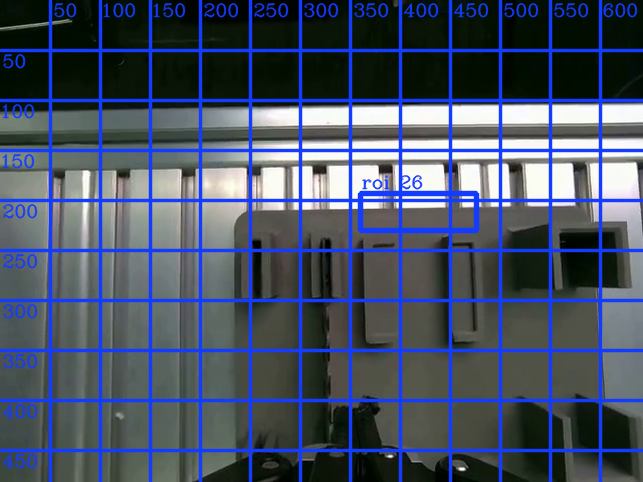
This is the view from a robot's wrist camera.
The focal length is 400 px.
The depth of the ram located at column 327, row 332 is 220 millimeters.
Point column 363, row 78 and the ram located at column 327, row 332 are 984 millimeters apart.
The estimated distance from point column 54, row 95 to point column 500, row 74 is 1200 millimeters.
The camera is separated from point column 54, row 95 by 1048 millimeters.
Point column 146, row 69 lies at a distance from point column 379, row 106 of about 1034 millimeters.
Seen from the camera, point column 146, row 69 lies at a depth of 1053 millimeters.
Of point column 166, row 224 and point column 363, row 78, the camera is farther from point column 363, row 78.
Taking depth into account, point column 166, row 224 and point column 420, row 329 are 160 millimeters apart.
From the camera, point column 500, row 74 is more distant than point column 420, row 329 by 847 millimeters.
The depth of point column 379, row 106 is 236 millimeters.
